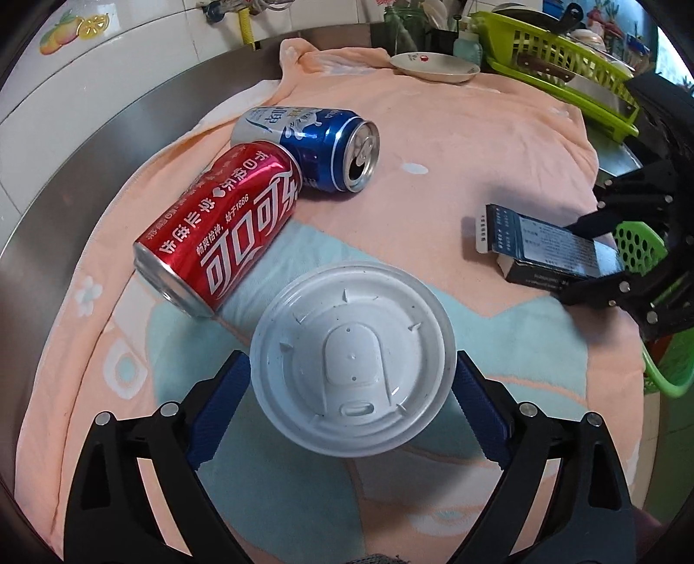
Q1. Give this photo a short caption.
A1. Robot grippers handling a lidded cup and a box

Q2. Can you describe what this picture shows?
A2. A black gripper is around a cup with a plastic lid, next to two drink cans lying on a patterned cloth, while another black gripper holds a small box on the right.

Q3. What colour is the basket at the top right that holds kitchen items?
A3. The basket is bright yellow-green.

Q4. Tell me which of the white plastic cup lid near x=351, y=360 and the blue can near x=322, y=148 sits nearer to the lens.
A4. white plastic cup lid

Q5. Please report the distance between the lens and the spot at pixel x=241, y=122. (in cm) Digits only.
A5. 18

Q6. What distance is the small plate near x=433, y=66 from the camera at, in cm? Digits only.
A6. 40

